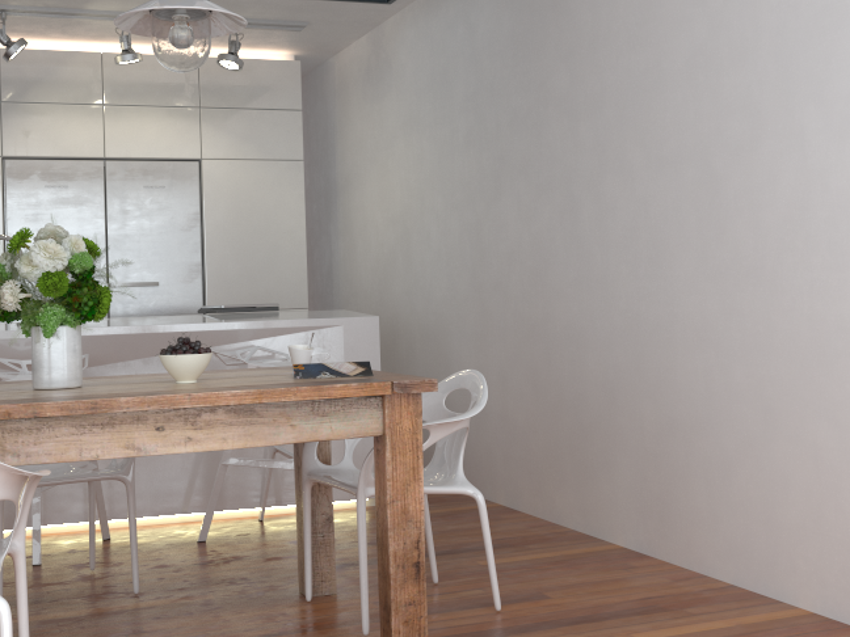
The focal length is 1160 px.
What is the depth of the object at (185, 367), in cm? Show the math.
Edge pixels: (158, 357), (211, 355)
True size ≈ 14.5 cm
Apparent size = √((211 − 158)² + (357 − 355)²) = 53 px
Distance from the camera = focal length × true size ÷ apparent size = 1160 × 14.5 ÷ 53 = 317.4 cm
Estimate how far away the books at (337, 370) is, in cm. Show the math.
Edge pixels: (293, 371), (371, 368)
True size ≈ 22.4 cm
Apparent size = √((371 − 293)² + (371 − 368)²) = 78 px
Distance from the camera = focal length × true size ÷ apparent size = 1160 × 22.4 ÷ 78 = 333.1 cm
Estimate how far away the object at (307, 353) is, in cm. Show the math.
Edge pixels: (290, 358), (330, 353)
True size ≈ 12.5 cm
Apparent size = √((330 − 290)² + (358 − 353)²) = 40 px
Distance from the camera = focal length × true size ÷ apparent size = 1160 × 12.5 ÷ 40 = 362.5 cm
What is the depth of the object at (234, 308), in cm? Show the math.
Edge pixels: (198, 309), (279, 308)
True size ≈ 39.9 cm
Apparent size = √((279 − 198)² + (309 − 308)²) = 81 px
Distance from the camera = focal length × true size ÷ apparent size = 1160 × 39.9 ÷ 81 = 571.4 cm
